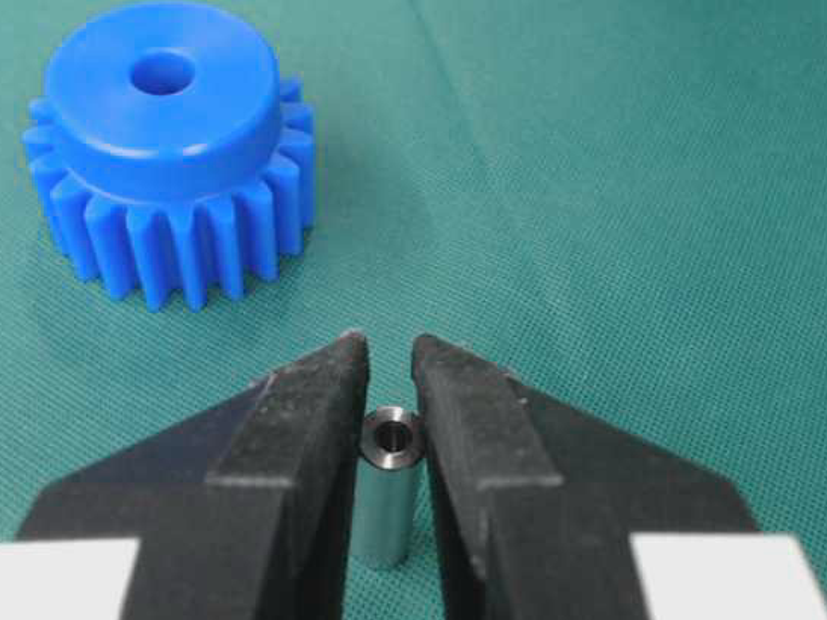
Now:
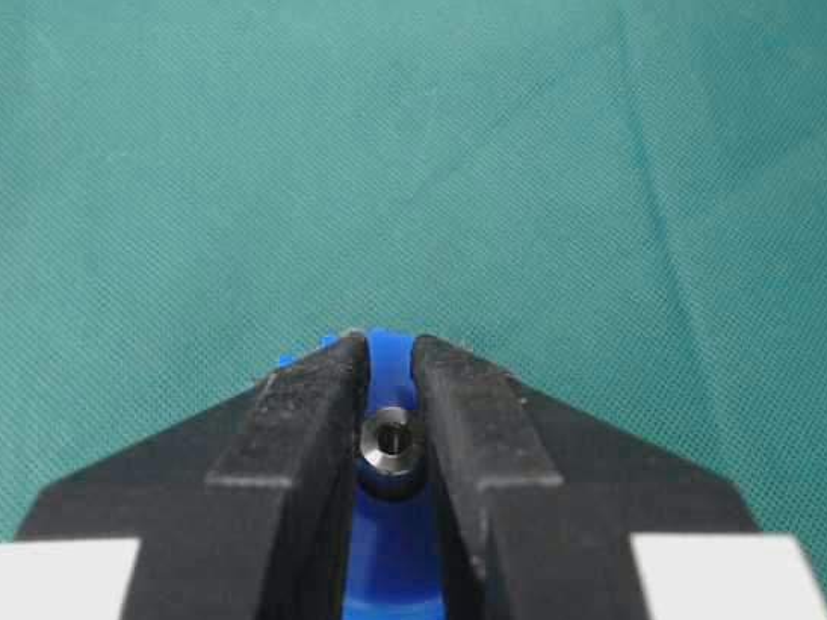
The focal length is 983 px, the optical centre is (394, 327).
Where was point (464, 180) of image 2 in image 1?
out of view
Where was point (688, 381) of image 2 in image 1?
[442, 92]
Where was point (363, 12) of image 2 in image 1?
out of view
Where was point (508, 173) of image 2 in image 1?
out of view
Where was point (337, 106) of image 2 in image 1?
out of view
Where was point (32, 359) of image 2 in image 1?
out of view
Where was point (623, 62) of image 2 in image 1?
out of view
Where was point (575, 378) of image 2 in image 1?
[348, 98]
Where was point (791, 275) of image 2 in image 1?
[523, 19]
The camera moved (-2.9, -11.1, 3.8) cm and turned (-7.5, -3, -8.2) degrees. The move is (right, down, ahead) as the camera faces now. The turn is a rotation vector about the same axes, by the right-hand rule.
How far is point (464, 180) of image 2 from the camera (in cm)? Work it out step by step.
Same point in image 1: out of view, so can't triangulate
Depth by eye ~ 24.7 cm
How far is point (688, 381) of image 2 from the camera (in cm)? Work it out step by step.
Same point in image 1: (442, 92)
Lens distortion: small
With the camera's turn undone = (442, 92) rotated by (7.5, 3, 8.2) degrees = (541, -37)
Disparity in y = -37 - 381 = -418 px
Pixels from centre = -37 - 327 = -364 px
Depth = (focal length * move down - pixels from centre * move ahead) / disparity = (983 * (-11.1) - (-364) * 3.8) / (-418) = (-10911.3 - (-1383.2)) / (-418) = -9528.1 / (-418) = 22.8 cm
